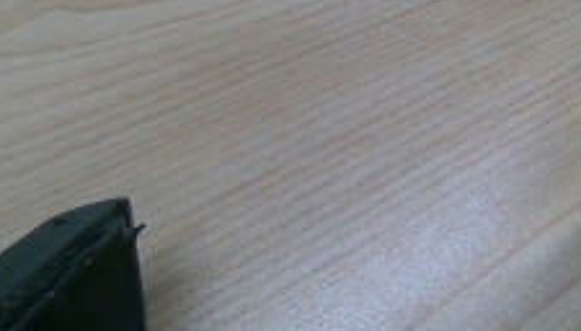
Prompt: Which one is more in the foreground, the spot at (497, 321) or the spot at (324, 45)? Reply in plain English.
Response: The spot at (497, 321) is closest.

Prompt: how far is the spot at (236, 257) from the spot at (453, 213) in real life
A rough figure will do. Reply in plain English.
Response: Roughly 4cm.

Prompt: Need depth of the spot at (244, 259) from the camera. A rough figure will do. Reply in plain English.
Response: Somewhere near 11cm.

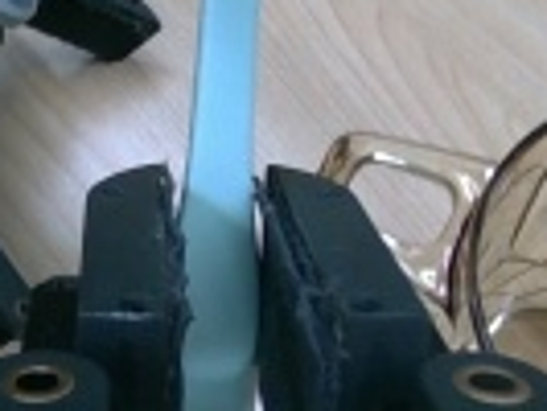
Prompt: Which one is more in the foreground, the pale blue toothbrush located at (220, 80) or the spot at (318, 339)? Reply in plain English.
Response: The spot at (318, 339) is closest.

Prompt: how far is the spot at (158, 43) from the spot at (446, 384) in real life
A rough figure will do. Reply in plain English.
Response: Roughly 24cm.

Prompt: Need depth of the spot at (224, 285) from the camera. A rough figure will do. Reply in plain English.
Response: Somewhere near 10cm.

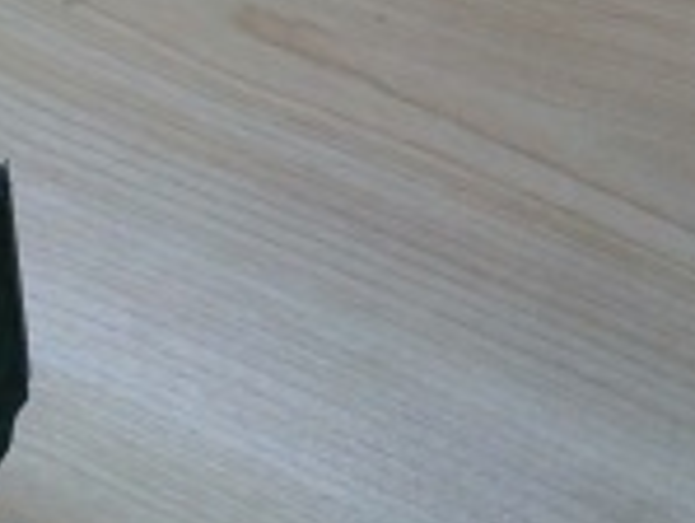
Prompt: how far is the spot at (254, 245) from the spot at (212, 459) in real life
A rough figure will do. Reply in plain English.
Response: Roughly 4cm.

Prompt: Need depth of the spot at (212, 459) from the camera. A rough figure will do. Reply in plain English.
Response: Somewhere near 17cm.

